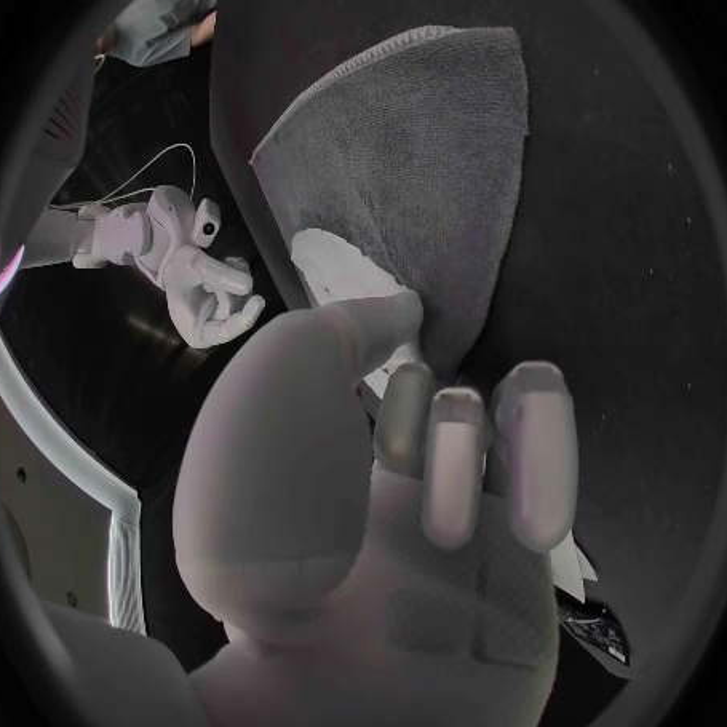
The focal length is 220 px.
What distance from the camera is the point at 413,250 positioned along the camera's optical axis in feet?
0.376

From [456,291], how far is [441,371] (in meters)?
0.059

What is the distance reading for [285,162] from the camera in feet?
0.542

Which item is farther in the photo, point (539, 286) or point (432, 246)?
point (432, 246)

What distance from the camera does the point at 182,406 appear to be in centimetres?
101.2

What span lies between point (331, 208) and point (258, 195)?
0.240m

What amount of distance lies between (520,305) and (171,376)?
58.13 inches

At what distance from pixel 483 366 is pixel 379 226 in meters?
0.094

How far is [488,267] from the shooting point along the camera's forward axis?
8.2cm

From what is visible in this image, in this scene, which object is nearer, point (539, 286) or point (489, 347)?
point (539, 286)

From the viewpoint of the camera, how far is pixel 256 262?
3.022 feet

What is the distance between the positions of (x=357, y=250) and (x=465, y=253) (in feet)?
0.306

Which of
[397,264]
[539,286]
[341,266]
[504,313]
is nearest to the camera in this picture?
[539,286]

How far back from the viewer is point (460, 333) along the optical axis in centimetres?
11.7

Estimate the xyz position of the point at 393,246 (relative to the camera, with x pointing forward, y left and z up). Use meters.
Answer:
(0.126, -0.019, 0.058)

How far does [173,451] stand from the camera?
0.967m

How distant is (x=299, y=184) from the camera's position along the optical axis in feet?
0.560

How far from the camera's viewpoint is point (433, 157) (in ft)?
0.238

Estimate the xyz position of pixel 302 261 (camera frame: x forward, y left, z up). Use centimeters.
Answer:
(27.0, 8.1, 11.0)

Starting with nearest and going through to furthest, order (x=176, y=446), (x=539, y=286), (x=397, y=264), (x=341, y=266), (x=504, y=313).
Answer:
(x=539, y=286)
(x=504, y=313)
(x=397, y=264)
(x=341, y=266)
(x=176, y=446)

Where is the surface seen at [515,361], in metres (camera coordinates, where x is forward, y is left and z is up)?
(0.095, -0.078, 0.001)

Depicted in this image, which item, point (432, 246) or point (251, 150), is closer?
point (432, 246)
